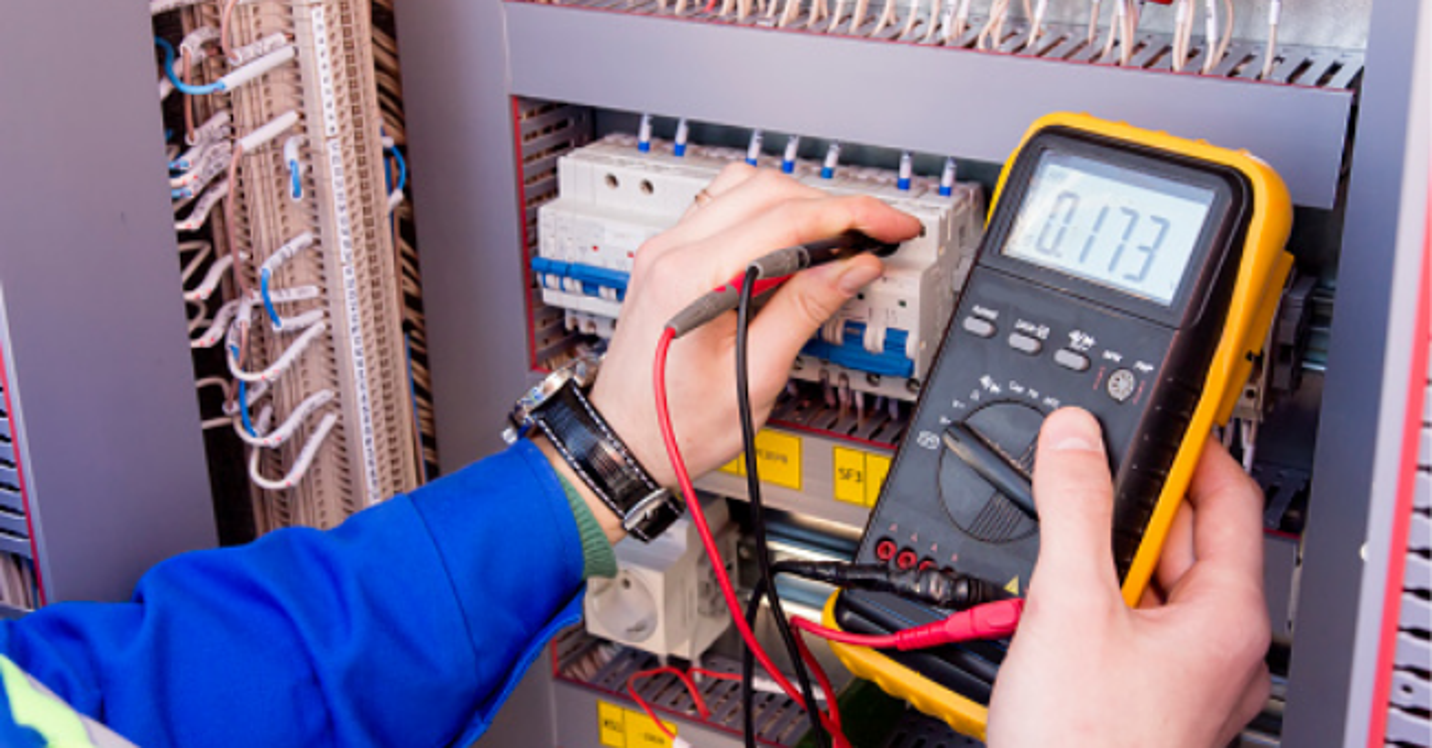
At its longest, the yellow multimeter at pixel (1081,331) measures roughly 7.7 inches.
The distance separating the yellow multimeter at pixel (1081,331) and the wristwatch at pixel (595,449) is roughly 6.8 inches.
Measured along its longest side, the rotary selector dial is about 1.7 inches.
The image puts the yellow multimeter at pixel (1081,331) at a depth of 26.0 inches.
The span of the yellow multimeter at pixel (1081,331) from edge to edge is 3.4 inches.
